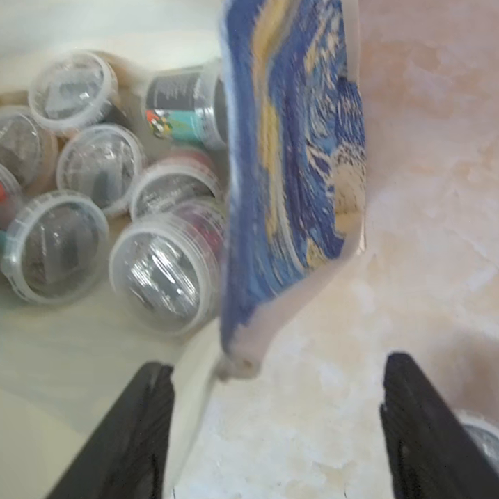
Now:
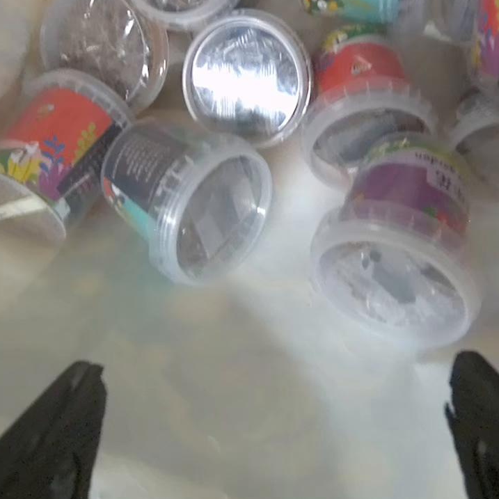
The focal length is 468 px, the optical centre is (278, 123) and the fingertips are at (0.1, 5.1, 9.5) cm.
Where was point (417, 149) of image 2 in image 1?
[205, 205]
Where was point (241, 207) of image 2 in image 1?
[82, 254]
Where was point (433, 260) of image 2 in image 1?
[188, 252]
